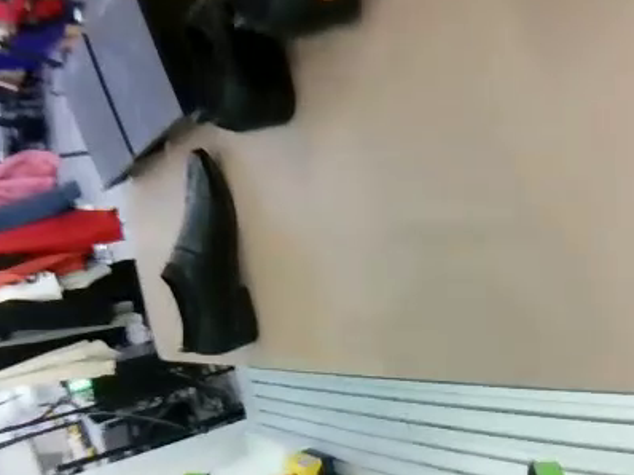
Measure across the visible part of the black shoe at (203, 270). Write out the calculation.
Real size ~ 22.8 cm
Opposite edges: (187, 184), (219, 352)
Apparent size = sqrt((219 - 187)**2 + (352 - 184)**2) = 171 px
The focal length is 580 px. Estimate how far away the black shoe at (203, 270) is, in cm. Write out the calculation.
Depth = focal length * real size / apparent size = 580 * 22.8 / 171 = 77.3 cm
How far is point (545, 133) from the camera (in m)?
0.363
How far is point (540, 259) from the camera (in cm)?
39.0
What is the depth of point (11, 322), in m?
1.769
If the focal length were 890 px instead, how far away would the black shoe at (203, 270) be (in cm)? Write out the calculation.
Depth = focal length * real size / apparent size = 890 * 22.8 / 171 = 118.7 cm
